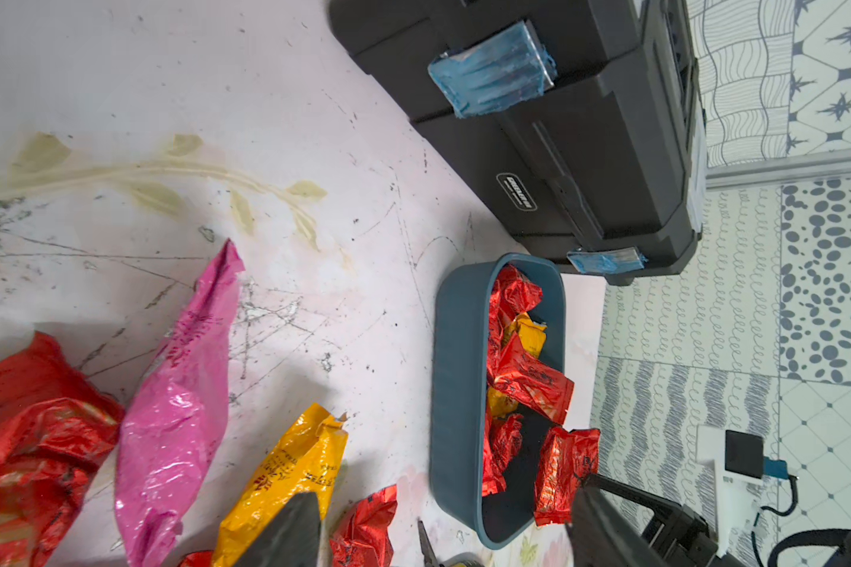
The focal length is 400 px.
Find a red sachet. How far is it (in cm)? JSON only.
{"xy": [360, 542], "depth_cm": 26.1}
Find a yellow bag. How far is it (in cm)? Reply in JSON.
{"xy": [300, 466], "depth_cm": 23.1}
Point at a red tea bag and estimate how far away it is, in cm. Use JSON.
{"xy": [569, 454], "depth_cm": 38.5}
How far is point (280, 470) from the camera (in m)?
0.22
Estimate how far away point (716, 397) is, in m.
0.68
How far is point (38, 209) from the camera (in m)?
0.17
